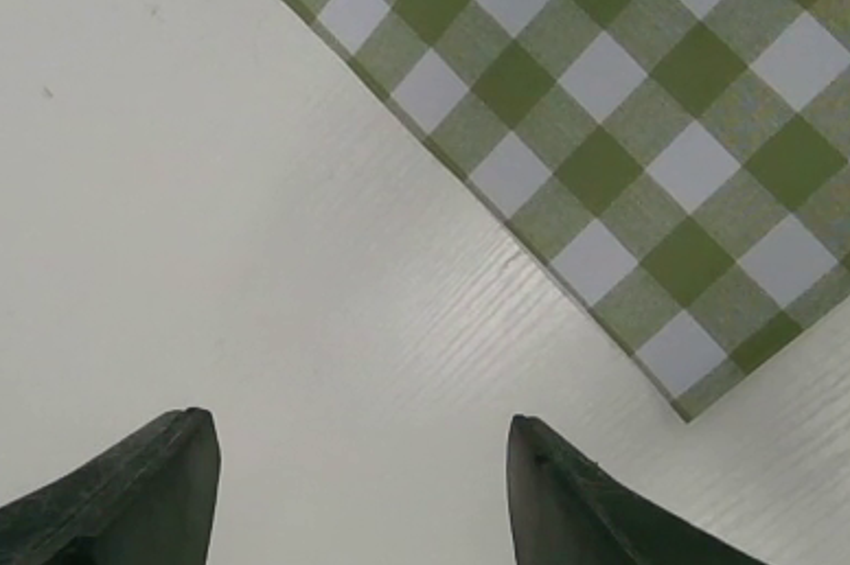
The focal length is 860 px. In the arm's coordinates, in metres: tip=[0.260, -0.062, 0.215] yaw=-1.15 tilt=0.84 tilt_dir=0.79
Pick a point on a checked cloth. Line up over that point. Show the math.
Checked cloth: pixel (816, 40)
Where the gripper would land: (573, 314)
Error right in the image ≈ 0.081 m
Error up in the image ≈ 0.100 m
Image right, in the arm's axes = (cos(yaw), sin(yaw)) = (cos(-1.15), sin(-1.15)) = (0.408, -0.913)
Image up, in the arm's axes = (-sin(yaw), cos(yaw)) = (0.913, 0.408)
Move = error right × image right + error up × image up = 0.081 × (0.408, -0.913) + 0.100 × (0.913, 0.408) = (0.124, -0.033) m
Goal = tip + move = (0.260, -0.062) + (0.124, -0.033) = (0.384, -0.095) m
Distance to move = √(0.124² + (-0.033)²) = 0.128 m
Lined up already (within 0.02 m)? 0.128 ≥ 0.02, so no
